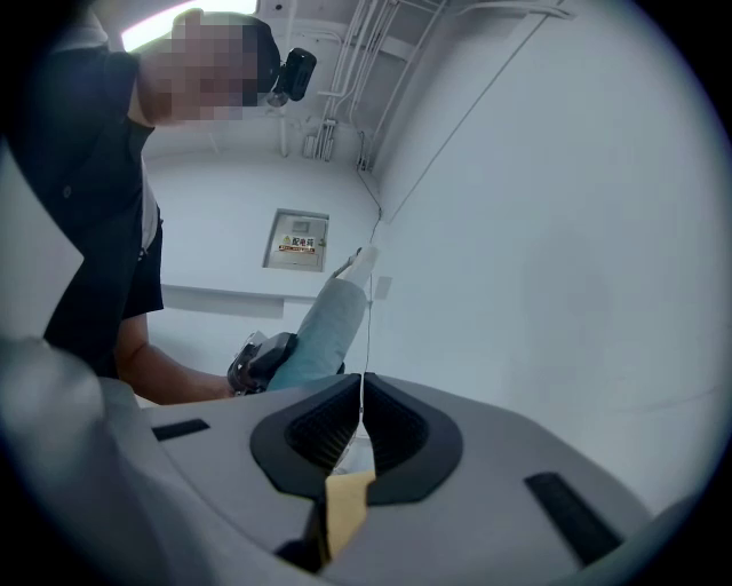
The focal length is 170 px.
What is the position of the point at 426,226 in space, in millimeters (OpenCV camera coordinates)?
(326, -361, 905)

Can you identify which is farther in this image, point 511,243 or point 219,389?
point 511,243

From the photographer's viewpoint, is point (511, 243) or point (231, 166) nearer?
point (511, 243)

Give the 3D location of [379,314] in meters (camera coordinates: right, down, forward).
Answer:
(0.090, 0.179, 1.323)

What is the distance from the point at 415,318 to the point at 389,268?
0.51 metres

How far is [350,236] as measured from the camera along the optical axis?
1435 mm

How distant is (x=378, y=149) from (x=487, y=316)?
6.208 ft

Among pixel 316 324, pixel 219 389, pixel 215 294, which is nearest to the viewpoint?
pixel 316 324

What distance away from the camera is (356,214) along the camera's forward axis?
4.986 ft

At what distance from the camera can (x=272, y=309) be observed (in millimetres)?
1223

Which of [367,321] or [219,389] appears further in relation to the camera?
[367,321]

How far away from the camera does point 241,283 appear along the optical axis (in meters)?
1.08

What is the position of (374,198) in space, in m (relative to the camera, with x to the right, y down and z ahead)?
(0.072, -0.939, 1.639)

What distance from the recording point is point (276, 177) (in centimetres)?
141.6

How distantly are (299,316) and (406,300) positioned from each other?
75.1 centimetres

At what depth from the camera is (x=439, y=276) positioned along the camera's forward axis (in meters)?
0.77

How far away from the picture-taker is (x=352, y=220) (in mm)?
1492

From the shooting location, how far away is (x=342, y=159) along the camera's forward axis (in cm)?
167.3

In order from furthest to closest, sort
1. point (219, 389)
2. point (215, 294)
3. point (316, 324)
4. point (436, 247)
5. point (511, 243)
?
point (215, 294) > point (436, 247) > point (511, 243) > point (219, 389) > point (316, 324)

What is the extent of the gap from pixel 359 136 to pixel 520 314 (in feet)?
6.53

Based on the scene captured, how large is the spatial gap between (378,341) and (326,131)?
2.01 metres

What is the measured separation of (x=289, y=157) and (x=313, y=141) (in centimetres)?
34.1

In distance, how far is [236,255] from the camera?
1.12m
